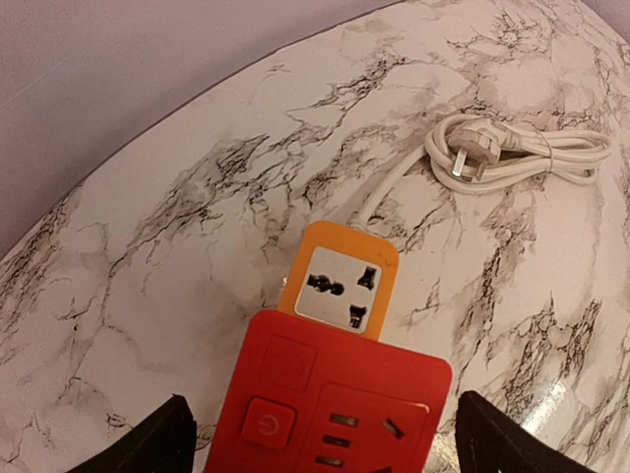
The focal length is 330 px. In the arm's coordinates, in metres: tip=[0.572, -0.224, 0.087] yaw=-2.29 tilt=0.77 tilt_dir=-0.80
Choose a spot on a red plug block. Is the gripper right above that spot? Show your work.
Red plug block: at (335, 384)
Where the gripper would land: (324, 416)
Error right in the image ≈ 0.002 m
Error up in the image ≈ 0.011 m
Image right, in the arm's axes = (cos(yaw), sin(yaw)) = (cos(-2.29), sin(-2.29)) = (-0.659, -0.752)
Image up, in the arm's axes = (-sin(yaw), cos(yaw)) = (0.752, -0.659)
Move = error right × image right + error up × image up = 0.002 × (-0.659, -0.752) + 0.011 × (0.752, -0.659) = (0.007, -0.009) m
Target = tip + move = (0.572, -0.224) + (0.007, -0.009) = (0.579, -0.233) m
Distance to move = √(0.007² + (-0.009)²) = 0.011 m
Lined up (within 0.02 m)? 0.011 < 0.02, so yes
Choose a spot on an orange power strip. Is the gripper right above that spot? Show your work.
Orange power strip: at (344, 241)
Where the gripper would land: (324, 416)
Error right in the image ≈ 0.015 m
Error up in the image ≈ 0.073 m
Image right, in the arm's axes = (cos(yaw), sin(yaw)) = (cos(-2.29), sin(-2.29)) = (-0.659, -0.752)
Image up, in the arm's axes = (-sin(yaw), cos(yaw)) = (0.752, -0.659)
Move = error right × image right + error up × image up = 0.015 × (-0.659, -0.752) + 0.073 × (0.752, -0.659) = (0.045, -0.059) m
Target = tip + move = (0.572, -0.224) + (0.045, -0.059) = (0.617, -0.283) m
Distance to move = √(0.045² + (-0.059)²) = 0.074 m
Lined up (within 0.02 m)? 0.074 ≥ 0.02, so no
